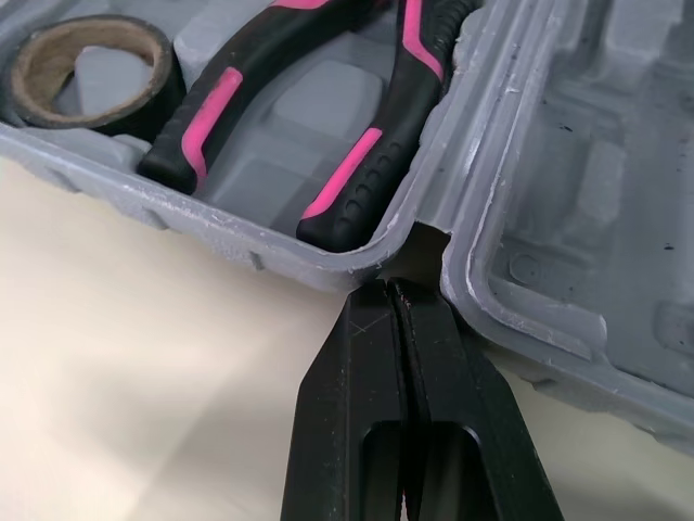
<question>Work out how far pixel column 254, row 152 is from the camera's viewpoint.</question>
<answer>around 10.3 cm</answer>
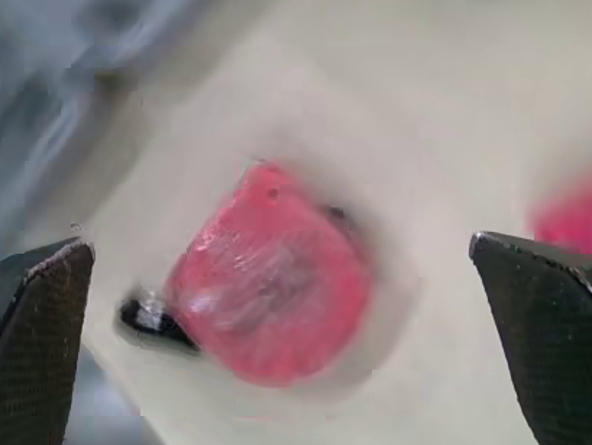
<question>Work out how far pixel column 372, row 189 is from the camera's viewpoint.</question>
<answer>around 17.8 cm</answer>
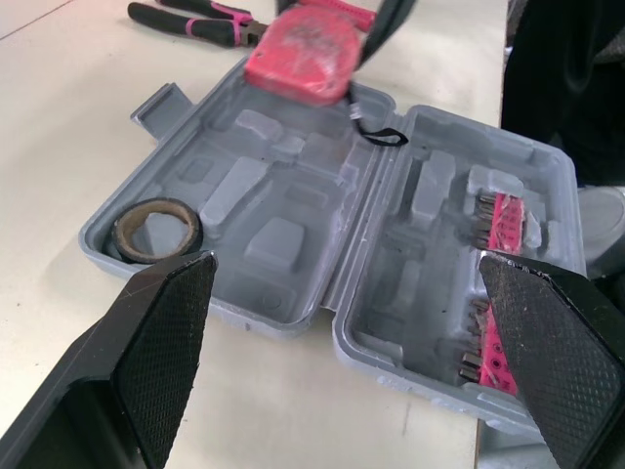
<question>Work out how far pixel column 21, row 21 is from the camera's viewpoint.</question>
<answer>around 31.7 cm</answer>
